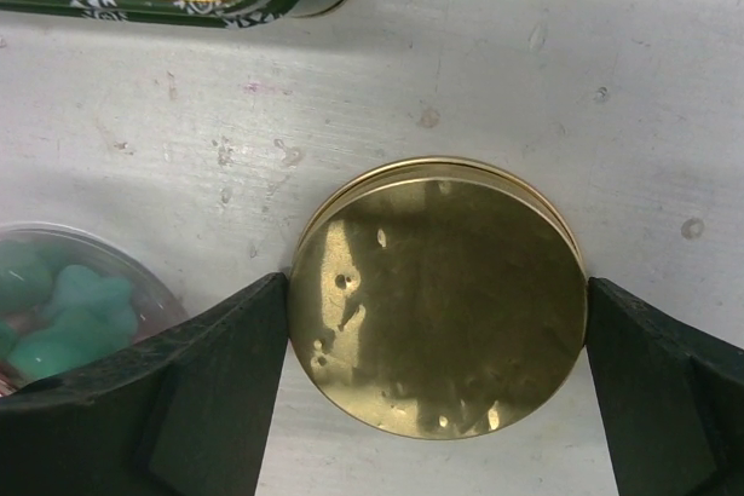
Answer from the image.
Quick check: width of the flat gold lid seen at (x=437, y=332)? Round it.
Width-wise, the flat gold lid seen at (x=437, y=332) comes in at 8 cm.
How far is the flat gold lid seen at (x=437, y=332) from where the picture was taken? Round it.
From the lens, the flat gold lid seen at (x=437, y=332) is about 14 cm away.
